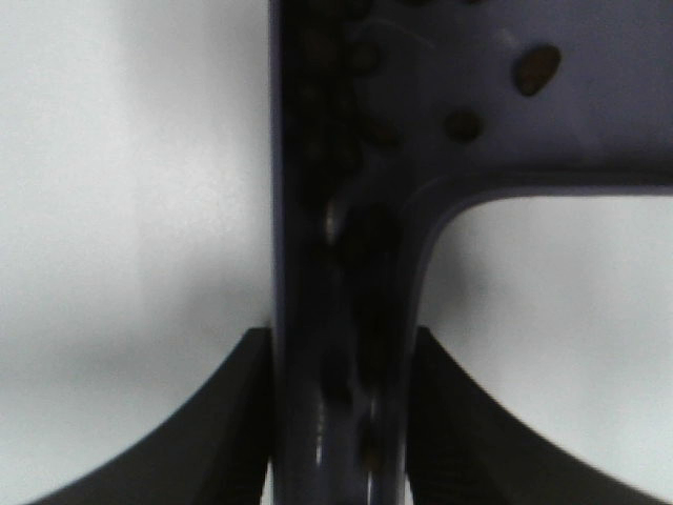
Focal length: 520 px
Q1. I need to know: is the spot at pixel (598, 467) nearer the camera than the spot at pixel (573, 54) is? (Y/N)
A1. N

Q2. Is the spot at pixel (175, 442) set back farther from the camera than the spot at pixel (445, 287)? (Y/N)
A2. N

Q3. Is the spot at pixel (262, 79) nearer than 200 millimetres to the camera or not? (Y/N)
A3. Y

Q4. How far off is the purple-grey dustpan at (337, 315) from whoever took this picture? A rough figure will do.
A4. 121 millimetres

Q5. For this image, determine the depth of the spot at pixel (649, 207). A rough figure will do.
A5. 125 millimetres

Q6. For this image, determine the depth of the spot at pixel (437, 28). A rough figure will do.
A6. 114 millimetres

